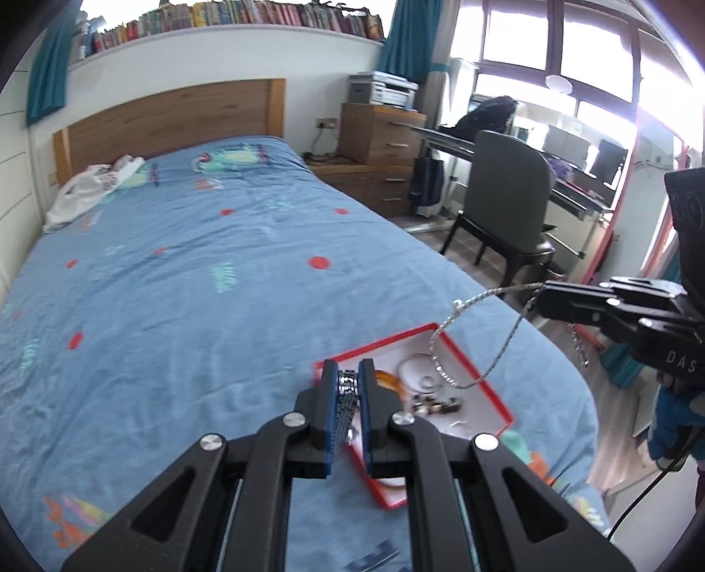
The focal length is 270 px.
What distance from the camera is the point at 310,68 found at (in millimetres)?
1328

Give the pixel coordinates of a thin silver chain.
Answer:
(476, 343)

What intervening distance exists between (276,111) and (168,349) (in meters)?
1.640

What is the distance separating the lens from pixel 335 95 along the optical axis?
61.32 inches

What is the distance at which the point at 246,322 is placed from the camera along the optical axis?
0.420 meters

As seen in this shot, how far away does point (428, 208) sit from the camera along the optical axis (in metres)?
1.916

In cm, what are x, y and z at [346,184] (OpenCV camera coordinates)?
(-1.4, -72.8, 165.2)

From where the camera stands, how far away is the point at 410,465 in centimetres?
6.5

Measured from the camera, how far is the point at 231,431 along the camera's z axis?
11.00 inches

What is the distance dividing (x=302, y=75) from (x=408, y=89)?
754 millimetres

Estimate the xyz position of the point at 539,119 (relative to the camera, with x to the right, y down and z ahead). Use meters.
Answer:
(1.208, -1.125, 1.111)

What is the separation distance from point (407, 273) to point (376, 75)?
1572 mm

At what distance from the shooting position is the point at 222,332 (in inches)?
15.53

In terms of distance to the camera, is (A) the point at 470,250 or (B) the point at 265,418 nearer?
(B) the point at 265,418

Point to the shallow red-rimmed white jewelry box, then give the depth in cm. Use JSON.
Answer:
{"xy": [478, 407], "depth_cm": 34.1}

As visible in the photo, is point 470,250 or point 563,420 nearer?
point 563,420

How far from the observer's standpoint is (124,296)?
414mm

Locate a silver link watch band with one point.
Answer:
(346, 398)

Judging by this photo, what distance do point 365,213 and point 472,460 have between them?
0.842 metres

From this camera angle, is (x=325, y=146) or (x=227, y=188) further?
(x=325, y=146)
